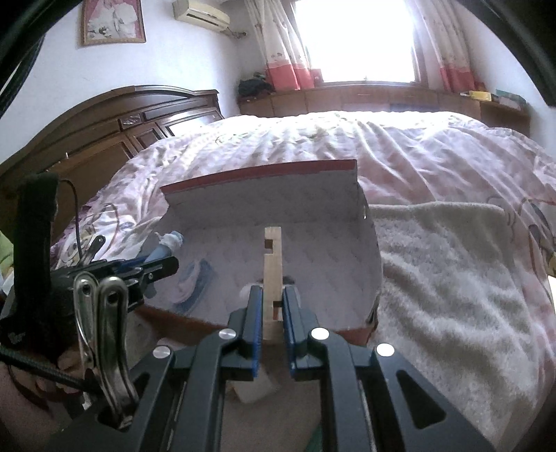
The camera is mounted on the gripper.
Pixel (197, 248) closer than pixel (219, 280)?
No
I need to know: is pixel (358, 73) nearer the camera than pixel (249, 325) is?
No
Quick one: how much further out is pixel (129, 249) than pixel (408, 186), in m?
0.084 m
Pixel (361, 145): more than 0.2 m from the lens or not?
Yes
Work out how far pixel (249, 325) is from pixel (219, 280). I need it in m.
0.171 m
